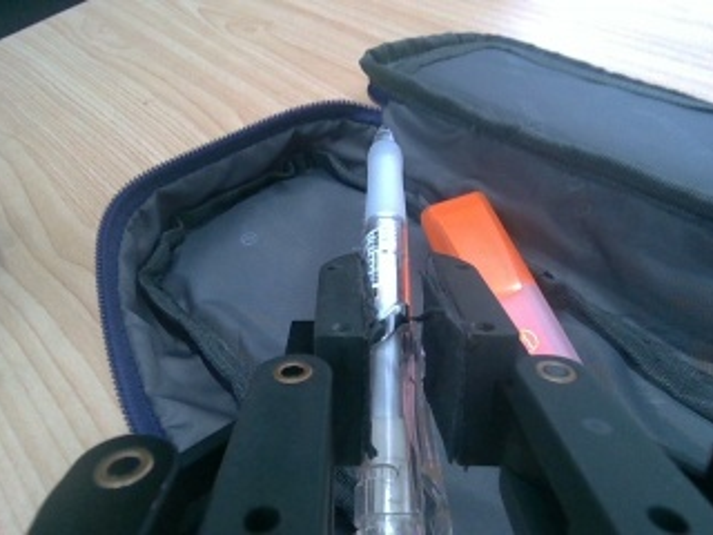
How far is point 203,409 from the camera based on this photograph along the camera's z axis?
137 mm

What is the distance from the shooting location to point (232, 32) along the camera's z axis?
1.053ft

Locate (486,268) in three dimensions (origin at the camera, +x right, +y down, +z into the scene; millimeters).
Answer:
(40, 0, 148)

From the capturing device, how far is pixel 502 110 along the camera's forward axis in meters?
0.176

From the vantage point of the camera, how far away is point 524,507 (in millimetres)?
68

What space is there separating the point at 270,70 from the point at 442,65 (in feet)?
0.382

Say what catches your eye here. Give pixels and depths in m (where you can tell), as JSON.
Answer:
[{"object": "orange marker", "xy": [489, 261], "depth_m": 0.149}, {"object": "open pencil case", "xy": [206, 261], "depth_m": 0.179}, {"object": "clear pen", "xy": [386, 239]}, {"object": "light wood-grain tabletop", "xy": [16, 143], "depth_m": 0.271}]

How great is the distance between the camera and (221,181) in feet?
0.618

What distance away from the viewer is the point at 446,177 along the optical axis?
0.189 meters

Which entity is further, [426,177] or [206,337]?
[426,177]

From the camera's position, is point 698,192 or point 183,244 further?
point 183,244

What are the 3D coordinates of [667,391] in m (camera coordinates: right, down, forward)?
(0.089, 0.035, 0.138)

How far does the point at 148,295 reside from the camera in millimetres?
163

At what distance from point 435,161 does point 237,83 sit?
0.150 metres

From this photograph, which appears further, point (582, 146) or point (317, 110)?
point (317, 110)

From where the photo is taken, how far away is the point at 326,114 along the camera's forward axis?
200mm

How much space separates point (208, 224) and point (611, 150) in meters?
0.146

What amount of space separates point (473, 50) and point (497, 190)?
0.317 feet
